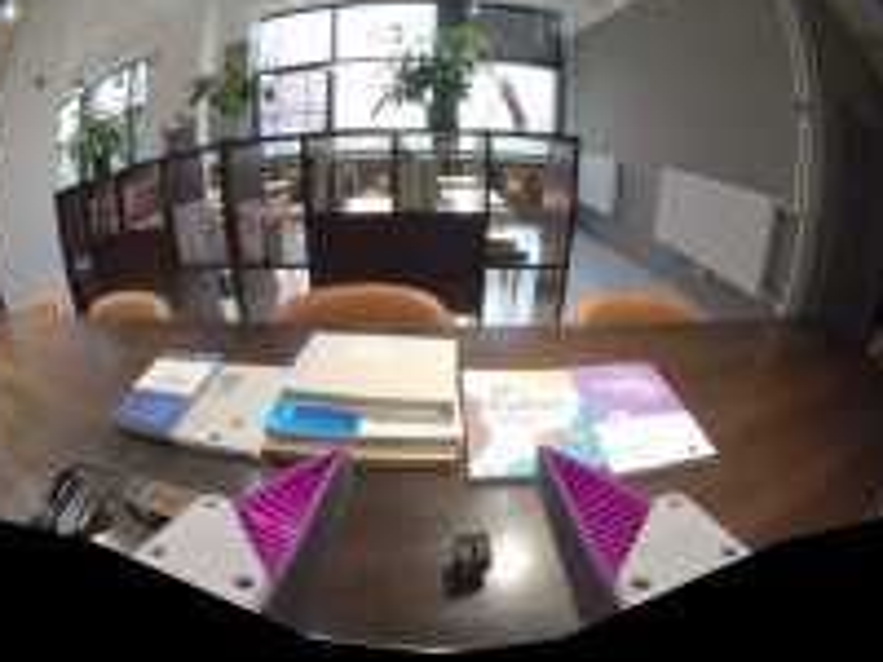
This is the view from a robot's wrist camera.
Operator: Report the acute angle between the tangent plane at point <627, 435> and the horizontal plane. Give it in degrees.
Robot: Approximately 1°
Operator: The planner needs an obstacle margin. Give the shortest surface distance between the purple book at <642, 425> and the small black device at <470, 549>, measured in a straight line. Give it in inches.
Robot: Approximately 8.7 inches
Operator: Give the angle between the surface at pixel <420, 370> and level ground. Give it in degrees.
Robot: Approximately 1°
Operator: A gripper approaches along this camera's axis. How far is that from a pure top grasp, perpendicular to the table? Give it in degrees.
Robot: Approximately 62°
